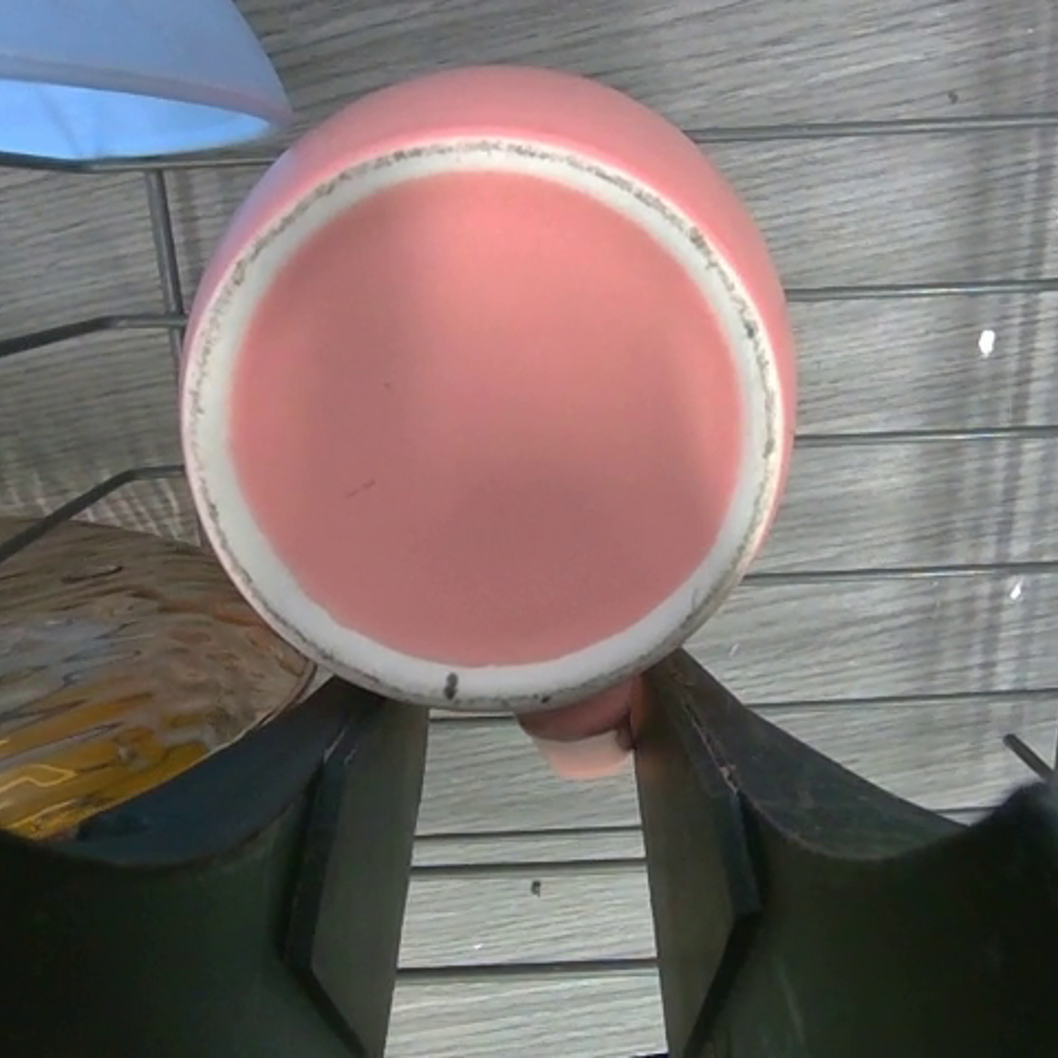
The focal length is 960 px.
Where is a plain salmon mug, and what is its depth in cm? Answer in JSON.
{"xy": [486, 413], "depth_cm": 8.6}
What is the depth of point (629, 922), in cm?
26.1
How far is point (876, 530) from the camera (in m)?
0.226
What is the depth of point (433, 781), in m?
0.247
